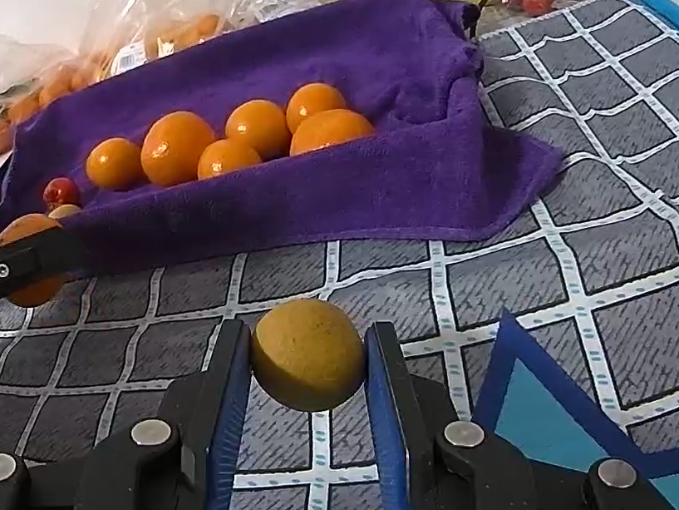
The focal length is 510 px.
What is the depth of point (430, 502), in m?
0.065
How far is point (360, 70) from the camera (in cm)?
33.0
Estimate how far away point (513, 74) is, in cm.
26.5
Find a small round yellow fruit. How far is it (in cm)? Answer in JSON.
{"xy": [307, 354], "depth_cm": 10.6}
